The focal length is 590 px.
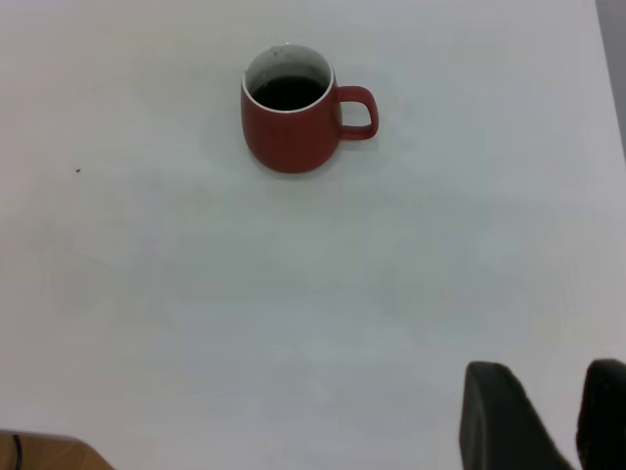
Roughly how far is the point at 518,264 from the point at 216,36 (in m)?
0.411

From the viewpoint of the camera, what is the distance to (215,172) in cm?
58.4

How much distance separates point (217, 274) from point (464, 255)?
0.222m

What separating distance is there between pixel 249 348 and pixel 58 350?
0.159m

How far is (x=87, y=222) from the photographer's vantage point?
0.558 meters

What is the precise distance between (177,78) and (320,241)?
0.253 metres

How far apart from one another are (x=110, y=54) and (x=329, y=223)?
0.324m

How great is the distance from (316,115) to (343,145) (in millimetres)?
92

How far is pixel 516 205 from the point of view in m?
0.562

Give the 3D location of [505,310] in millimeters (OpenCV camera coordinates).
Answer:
(168, 60, 510)

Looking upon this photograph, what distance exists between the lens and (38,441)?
18.26 inches

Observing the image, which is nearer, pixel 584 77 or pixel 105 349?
pixel 105 349

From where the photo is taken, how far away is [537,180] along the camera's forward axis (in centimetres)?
57.5

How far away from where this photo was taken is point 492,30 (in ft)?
2.217

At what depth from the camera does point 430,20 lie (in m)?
0.686

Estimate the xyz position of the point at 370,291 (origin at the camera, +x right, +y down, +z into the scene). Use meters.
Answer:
(0.055, 0.045, 0.520)

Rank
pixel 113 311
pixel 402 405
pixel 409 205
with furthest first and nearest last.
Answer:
1. pixel 409 205
2. pixel 113 311
3. pixel 402 405

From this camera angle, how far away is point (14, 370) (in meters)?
0.490

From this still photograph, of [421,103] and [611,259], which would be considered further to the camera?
[421,103]

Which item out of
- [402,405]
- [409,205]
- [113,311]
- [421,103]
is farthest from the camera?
[421,103]

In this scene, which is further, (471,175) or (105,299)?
(471,175)

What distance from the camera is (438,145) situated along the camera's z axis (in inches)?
23.54

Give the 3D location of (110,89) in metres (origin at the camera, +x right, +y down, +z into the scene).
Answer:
(-0.210, -0.160, 0.639)
